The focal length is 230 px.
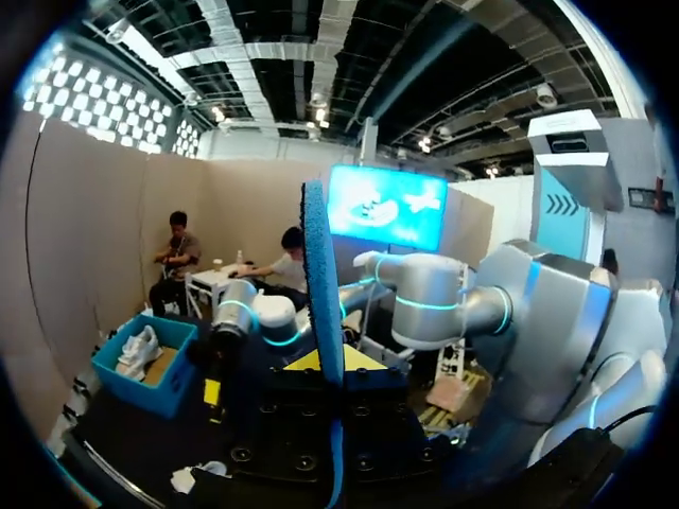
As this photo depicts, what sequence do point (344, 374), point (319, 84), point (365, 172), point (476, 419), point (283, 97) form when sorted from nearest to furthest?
point (344, 374) < point (476, 419) < point (365, 172) < point (319, 84) < point (283, 97)

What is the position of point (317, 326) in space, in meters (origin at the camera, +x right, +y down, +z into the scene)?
(-0.007, 0.023, 0.074)

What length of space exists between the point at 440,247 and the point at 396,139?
5.40 meters

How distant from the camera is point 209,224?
7.690 ft

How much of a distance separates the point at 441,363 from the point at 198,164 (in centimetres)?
349.7

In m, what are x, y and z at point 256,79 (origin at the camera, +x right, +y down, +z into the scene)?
(-1.691, -3.749, 3.292)

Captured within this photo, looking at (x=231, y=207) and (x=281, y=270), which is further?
(x=231, y=207)

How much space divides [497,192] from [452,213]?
1.02 m

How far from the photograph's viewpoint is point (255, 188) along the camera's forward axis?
2.26 meters

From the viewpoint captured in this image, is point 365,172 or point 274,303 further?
point 365,172

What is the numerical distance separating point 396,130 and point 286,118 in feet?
11.15

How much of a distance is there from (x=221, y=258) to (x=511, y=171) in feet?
27.34

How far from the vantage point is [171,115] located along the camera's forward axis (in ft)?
12.35

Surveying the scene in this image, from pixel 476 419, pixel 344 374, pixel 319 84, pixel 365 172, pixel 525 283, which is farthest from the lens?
pixel 319 84

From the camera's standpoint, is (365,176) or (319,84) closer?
(365,176)

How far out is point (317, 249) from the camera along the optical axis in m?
0.07

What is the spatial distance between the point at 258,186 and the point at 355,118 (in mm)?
4838

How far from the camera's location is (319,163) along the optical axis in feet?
7.19

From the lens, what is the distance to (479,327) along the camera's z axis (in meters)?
0.41

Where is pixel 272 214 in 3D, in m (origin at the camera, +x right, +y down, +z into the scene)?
(-0.700, -0.480, 2.290)

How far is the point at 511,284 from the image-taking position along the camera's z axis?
42.1cm

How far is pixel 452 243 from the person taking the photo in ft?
7.60

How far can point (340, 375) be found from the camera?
78 millimetres
